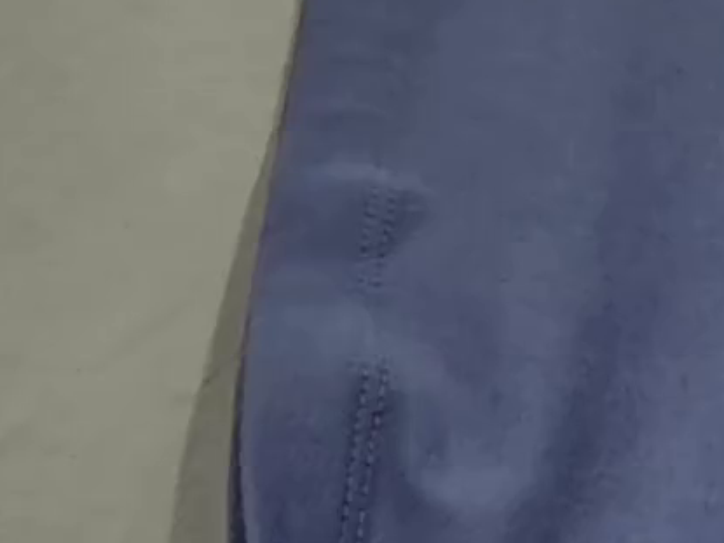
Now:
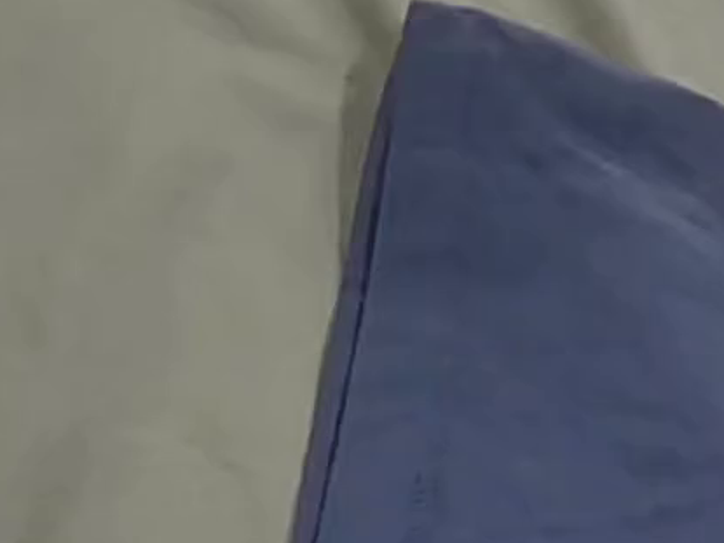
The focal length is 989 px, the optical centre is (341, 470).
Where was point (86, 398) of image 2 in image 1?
out of view
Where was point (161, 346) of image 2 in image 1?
out of view
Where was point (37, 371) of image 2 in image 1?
out of view
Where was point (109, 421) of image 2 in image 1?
out of view
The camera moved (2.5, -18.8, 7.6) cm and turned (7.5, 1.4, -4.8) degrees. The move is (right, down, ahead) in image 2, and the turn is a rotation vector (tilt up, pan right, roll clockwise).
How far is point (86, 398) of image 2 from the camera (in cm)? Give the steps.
Same point in image 1: out of view, so can't triangulate
Estimated depth ~ 17.9 cm
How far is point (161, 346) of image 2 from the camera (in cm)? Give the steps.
Same point in image 1: out of view, so can't triangulate
Estimated depth ~ 18.6 cm
